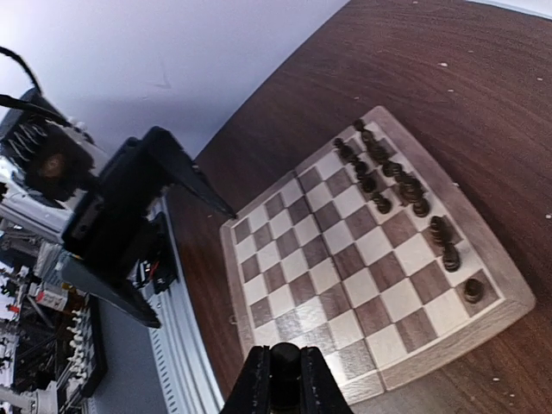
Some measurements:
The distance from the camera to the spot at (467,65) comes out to 307 millimeters.
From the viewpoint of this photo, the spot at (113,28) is 457 millimeters away.
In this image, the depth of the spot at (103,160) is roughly 216 millimeters.
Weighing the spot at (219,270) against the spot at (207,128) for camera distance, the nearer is the spot at (219,270).
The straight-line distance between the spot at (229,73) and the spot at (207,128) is 144 millimeters.
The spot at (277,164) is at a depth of 456 millimeters.
